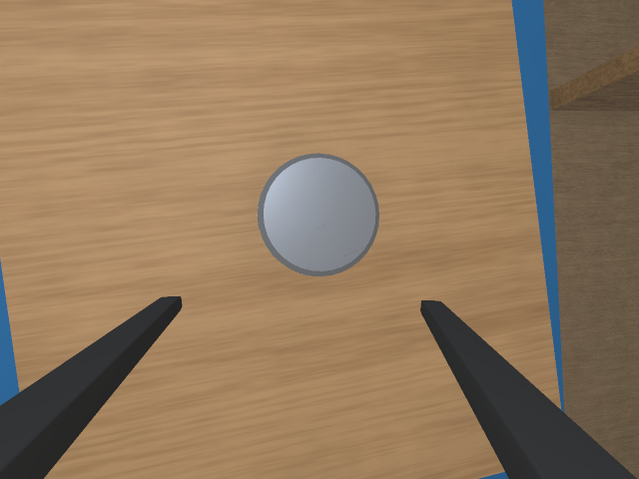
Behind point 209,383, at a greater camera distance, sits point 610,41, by 1132 mm.
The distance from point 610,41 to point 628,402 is 1474 mm.
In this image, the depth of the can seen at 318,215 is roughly 230 mm.
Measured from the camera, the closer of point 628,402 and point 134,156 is point 134,156.
